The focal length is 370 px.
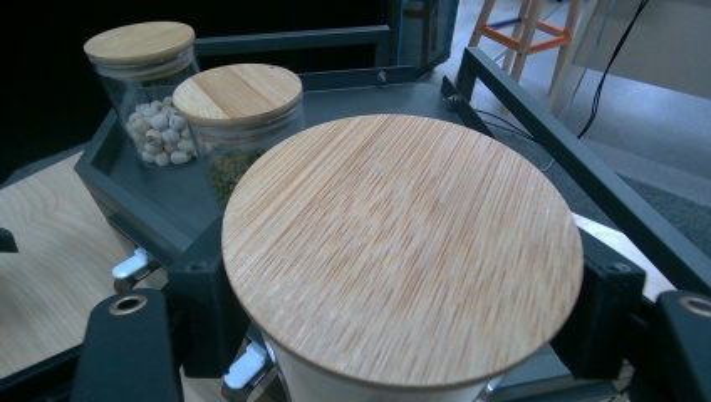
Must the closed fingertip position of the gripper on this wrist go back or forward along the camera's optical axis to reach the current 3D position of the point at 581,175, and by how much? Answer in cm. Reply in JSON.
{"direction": "forward", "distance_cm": 7.3}

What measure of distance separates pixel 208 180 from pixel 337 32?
0.618 ft

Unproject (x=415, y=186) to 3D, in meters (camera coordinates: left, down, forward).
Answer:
(-0.012, -0.003, 0.073)

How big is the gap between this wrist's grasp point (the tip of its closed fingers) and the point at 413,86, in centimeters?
27.6

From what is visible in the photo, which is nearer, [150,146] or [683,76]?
[150,146]

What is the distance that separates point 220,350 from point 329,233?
0.036 m

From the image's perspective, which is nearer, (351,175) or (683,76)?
(351,175)

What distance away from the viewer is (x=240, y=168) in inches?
7.38

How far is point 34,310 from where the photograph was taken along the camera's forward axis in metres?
0.342

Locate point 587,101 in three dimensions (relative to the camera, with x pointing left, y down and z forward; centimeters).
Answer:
(-108.0, -46.3, 168.0)

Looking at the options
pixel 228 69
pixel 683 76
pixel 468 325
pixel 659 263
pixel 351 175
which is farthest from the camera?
pixel 683 76

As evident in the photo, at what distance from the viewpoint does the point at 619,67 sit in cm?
116.3

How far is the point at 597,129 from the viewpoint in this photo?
1568 millimetres

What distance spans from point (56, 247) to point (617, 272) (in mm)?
495

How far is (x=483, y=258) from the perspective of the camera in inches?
2.41

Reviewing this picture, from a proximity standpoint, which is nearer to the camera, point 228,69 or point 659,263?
point 659,263

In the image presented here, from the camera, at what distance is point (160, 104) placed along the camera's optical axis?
23.3 centimetres

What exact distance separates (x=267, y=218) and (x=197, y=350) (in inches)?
1.33

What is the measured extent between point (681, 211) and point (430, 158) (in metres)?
1.558

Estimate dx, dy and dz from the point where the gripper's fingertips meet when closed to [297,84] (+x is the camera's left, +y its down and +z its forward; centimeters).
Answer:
(3.9, -6.7, 7.7)

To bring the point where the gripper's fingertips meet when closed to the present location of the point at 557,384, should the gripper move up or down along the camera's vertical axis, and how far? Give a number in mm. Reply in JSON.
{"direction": "down", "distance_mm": 68}

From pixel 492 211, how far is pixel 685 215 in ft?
5.084

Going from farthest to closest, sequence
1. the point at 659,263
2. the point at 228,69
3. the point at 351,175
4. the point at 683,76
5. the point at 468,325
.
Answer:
1. the point at 683,76
2. the point at 228,69
3. the point at 659,263
4. the point at 351,175
5. the point at 468,325

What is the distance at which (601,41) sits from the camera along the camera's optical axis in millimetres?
1158

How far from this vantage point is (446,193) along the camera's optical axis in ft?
0.234

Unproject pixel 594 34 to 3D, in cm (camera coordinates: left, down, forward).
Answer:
(-76.9, -53.6, 116.1)

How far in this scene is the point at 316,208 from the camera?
0.069 m
